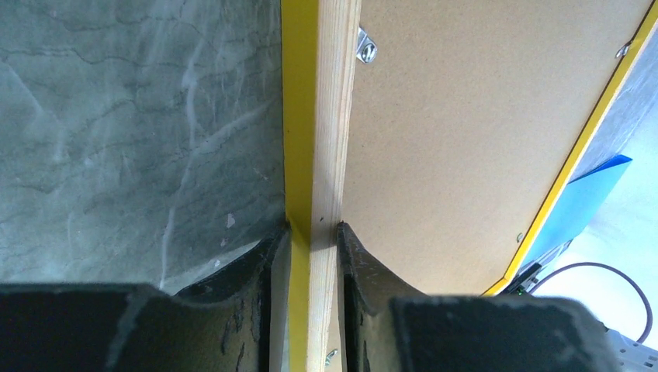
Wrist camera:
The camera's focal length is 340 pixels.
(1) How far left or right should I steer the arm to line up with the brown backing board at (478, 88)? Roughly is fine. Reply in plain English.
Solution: Taken left-right from the claw, the brown backing board at (478, 88) is located 85 mm right.
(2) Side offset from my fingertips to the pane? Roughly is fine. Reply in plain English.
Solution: With respect to the gripper tips, the lateral displacement of the pane is 49 mm left.
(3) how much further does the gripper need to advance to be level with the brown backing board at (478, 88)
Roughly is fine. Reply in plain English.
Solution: Moving straight along its axis, the tool tip reaches the level of the brown backing board at (478, 88) after 72 mm.
